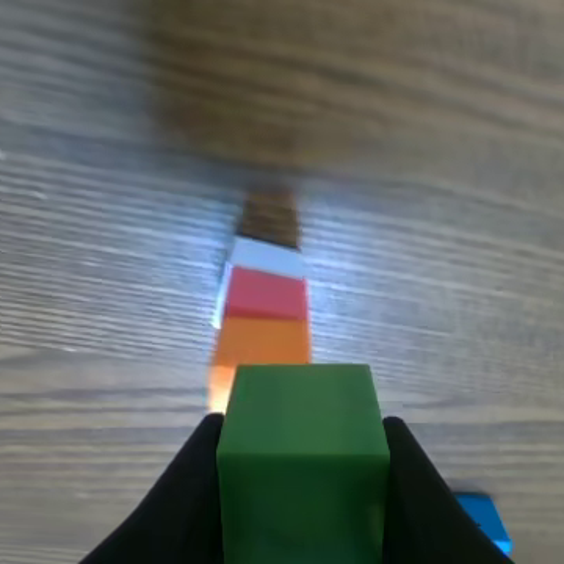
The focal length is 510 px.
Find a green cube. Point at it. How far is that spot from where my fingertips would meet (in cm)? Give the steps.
Where the fingertips would meet: at (301, 445), depth ≈ 9.9 cm
Green cube: at (304, 451), depth ≈ 8.4 cm
Ahead = object depth - fingertip depth = 8.4 - 9.9 = -1.5 cm
Right of the fingertips ≈ 0.0 cm
Down from the fingertips ≈ -0.4 cm
Total distance = √(ahead² + right² + down²) = √((-1.5)² + 0.0² + (-0.4)²) = 1.6 cm
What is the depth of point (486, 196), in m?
0.19
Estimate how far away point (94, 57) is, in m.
0.17
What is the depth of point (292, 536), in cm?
8.6
